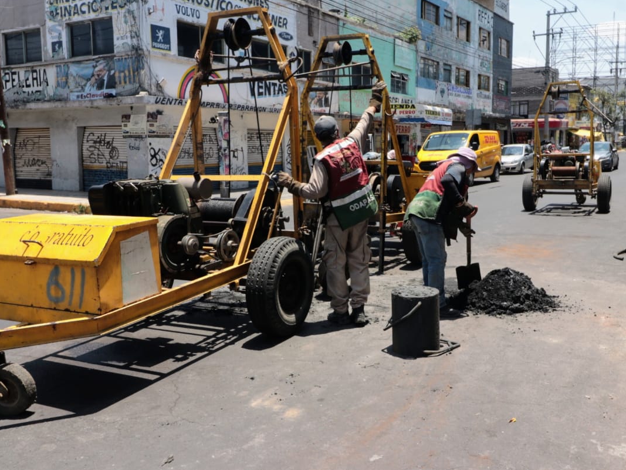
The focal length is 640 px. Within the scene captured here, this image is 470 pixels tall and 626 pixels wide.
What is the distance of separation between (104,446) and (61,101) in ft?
61.1

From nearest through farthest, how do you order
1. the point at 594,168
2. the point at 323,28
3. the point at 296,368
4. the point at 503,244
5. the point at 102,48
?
the point at 296,368 → the point at 503,244 → the point at 594,168 → the point at 102,48 → the point at 323,28

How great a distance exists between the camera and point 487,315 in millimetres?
6191

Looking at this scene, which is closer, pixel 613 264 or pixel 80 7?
pixel 613 264

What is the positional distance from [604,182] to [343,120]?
15.0 metres

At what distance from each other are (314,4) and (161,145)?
11782mm

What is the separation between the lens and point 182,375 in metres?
4.79

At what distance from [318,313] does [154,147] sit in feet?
45.7

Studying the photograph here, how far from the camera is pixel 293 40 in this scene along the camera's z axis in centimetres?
2371

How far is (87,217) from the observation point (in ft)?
15.0

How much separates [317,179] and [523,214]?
32.7 ft

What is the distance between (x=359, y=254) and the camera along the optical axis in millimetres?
6028

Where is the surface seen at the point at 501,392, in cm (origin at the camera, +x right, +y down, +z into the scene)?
(129, 107, 429)

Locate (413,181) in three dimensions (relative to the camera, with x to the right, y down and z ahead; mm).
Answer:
(1472, -788, 9273)

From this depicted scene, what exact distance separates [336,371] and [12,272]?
236 centimetres

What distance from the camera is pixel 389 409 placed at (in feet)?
13.3

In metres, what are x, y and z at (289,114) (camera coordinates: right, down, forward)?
(-0.23, -1.17, 6.20)

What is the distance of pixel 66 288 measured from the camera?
163 inches

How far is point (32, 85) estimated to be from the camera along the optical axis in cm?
2114

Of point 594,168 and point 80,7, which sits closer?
point 594,168

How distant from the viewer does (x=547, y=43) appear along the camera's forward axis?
156ft

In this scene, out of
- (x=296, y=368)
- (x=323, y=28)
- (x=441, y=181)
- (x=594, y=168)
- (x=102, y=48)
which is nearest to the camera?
(x=296, y=368)

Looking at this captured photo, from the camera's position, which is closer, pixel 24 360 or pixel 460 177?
pixel 24 360
